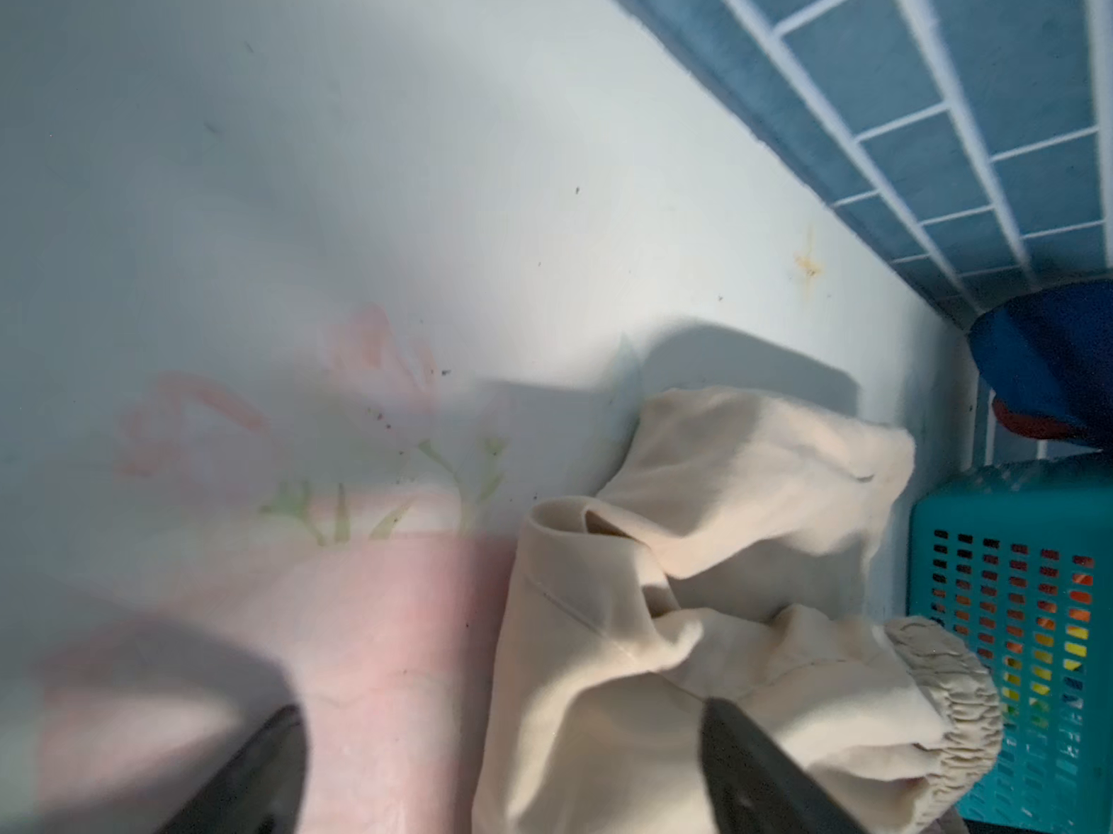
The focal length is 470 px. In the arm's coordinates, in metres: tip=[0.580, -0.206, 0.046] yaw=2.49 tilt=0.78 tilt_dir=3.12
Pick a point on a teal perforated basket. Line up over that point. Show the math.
Teal perforated basket: at (1024, 540)
Going straight down, the gripper lands at: (427, 664)
Offset right in the picture ≈ 0.408 m
Offset up in the picture ≈ -0.017 m, ignoring height (the point only appears above the landing spot because of the viewpoint)
Picture right, in the arm's axes = (cos(yaw), sin(yaw)) = (cos(2.49), sin(2.49)) = (-0.795, 0.606)
Picture up, in the arm's axes = (-sin(yaw), cos(yaw)) = (-0.606, -0.795)
Move = offset right · picture right + offset up · picture up = 0.408 · (-0.795, 0.606) + (-0.017) · (-0.606, -0.795) = (-0.314, 0.261) m
New position = tip + move = (0.580, -0.206) + (-0.314, 0.261) = (0.266, 0.055) m
Distance to move = √((-0.314)² + 0.261²) = 0.408 m
Lined up already (within 0.02 m)? 0.408 ≥ 0.02, so no
